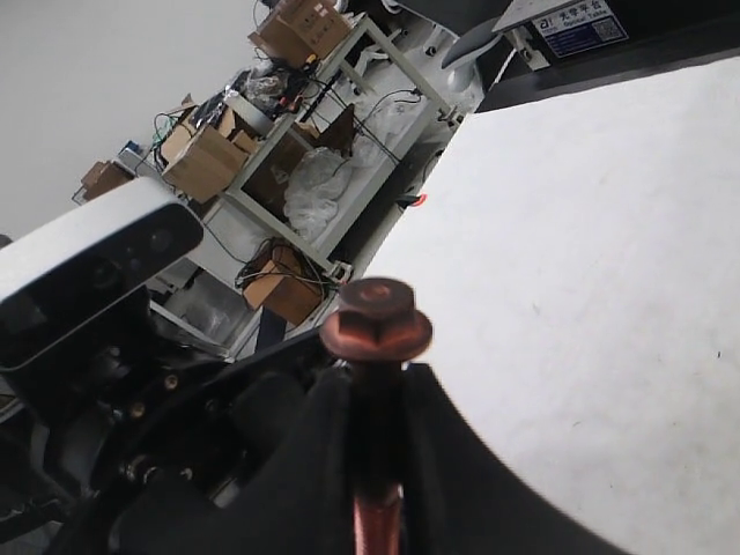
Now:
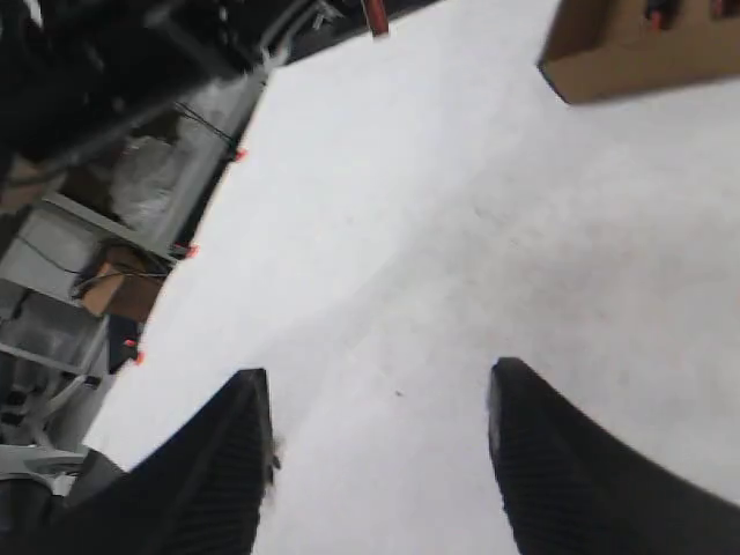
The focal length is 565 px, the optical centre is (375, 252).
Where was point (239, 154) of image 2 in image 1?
[417, 198]
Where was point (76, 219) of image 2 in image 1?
[253, 216]
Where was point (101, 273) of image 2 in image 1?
[265, 269]
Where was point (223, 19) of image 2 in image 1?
moved
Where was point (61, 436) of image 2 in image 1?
hidden
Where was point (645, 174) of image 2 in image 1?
out of view
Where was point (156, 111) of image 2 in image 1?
moved
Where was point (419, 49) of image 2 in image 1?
[645, 120]
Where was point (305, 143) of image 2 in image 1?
[490, 202]
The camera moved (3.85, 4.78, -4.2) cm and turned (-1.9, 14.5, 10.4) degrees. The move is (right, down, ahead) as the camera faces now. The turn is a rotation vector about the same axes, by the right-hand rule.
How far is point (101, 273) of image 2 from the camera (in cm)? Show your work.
In image 1: (265, 269)
Lens distortion: small
Corrected for the turn = (265, 269) rotated by (1.9, -14.5, -10.4) degrees = (110, 286)
Disparity in y = 286 - 273 = 13 px
Pixels from centre = 286 - 252 = 34 px
Depth = (focal length * move down - pixels from centre * move ahead) / disparity = (565 * 4.78 - 34 * (-4.2)) / 13 = (2700.7 - (-142.8)) / 13 = 2843.5 / 13 = 218.7 cm
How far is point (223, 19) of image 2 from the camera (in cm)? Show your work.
In image 1: it moved, so can't triangulate
Depth: about 27.4 cm
